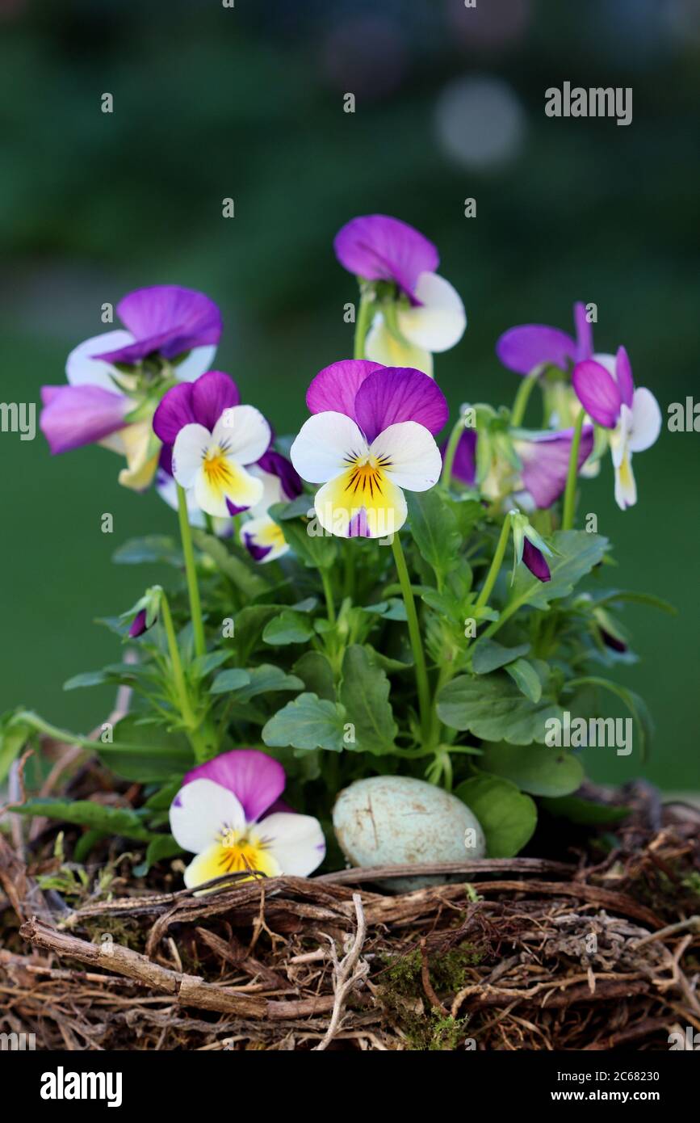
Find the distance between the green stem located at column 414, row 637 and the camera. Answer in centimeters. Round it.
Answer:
About 41 centimeters from the camera.
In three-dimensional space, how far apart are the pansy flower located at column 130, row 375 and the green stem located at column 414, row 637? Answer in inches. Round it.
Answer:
Best guess: 3 inches.
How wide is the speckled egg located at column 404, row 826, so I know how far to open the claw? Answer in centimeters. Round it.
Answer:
I'd put it at 2 centimeters.
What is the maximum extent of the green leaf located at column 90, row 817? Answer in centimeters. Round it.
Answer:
It's about 3 centimeters long.
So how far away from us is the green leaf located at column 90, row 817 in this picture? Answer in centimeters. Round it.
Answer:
It's 43 centimeters away.
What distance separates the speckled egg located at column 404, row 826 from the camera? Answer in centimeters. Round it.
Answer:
About 41 centimeters.
